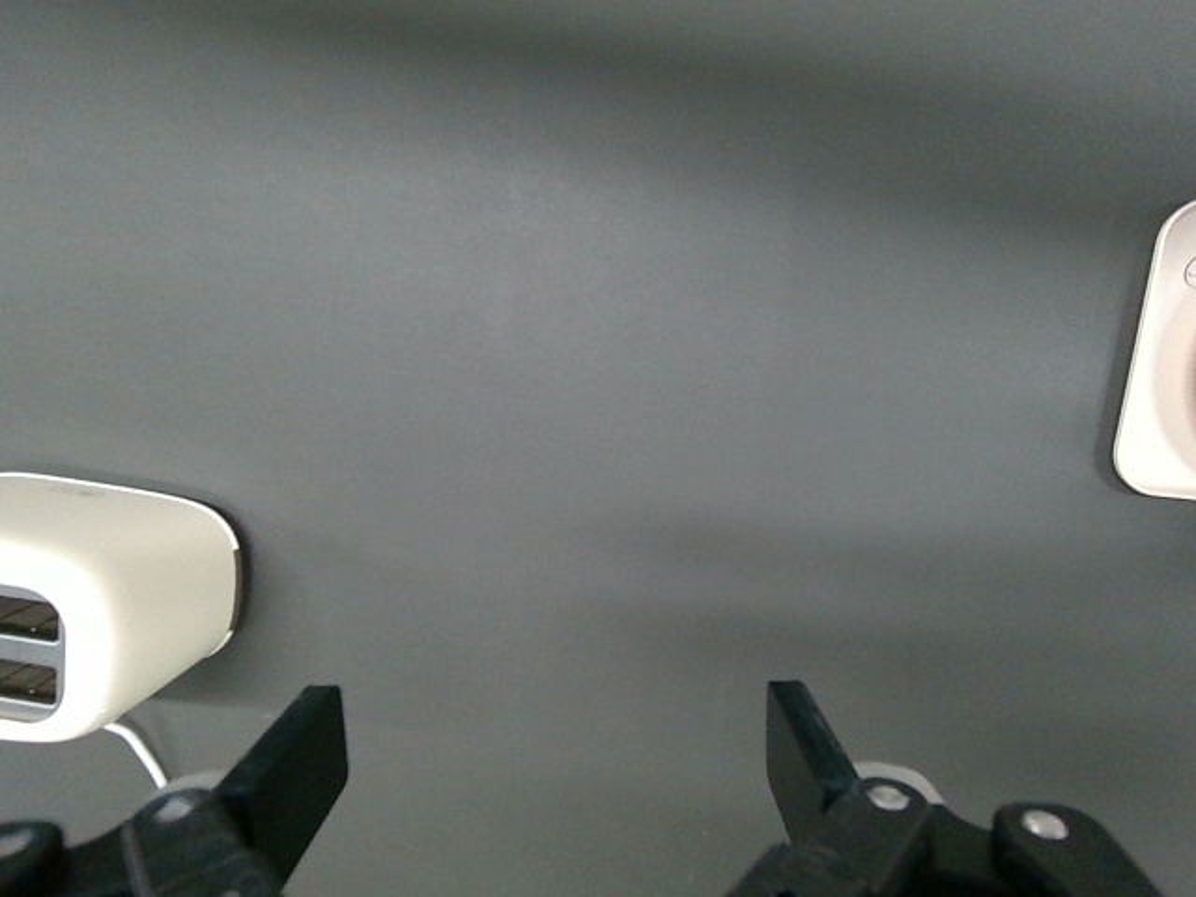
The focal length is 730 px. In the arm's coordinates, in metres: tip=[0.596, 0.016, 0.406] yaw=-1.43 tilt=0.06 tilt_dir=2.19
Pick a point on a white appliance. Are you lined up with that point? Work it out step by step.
White appliance: pixel (94, 600)
Where the gripper would land: (617, 476)
Gap right in the image ≈ -0.312 m
Gap up in the image ≈ -0.049 m
Image right, in the arm's axes = (cos(yaw), sin(yaw)) = (cos(-1.43), sin(-1.43)) = (0.140, -0.990)
Image up, in the arm's axes = (-sin(yaw), cos(yaw)) = (0.990, 0.140)
Move = gap right * image right + gap up * image up = -0.312 * (0.140, -0.990) + (-0.049) * (0.990, 0.140) = (-0.092, 0.302) m
Target = tip + move = (0.596, 0.016) + (-0.092, 0.302) = (0.504, 0.318) m
Length of the move = sqrt((-0.092)^2 + 0.302^2) = 0.316 m
Lined up (within 0.02 m)? 0.316 >= 0.02, so no
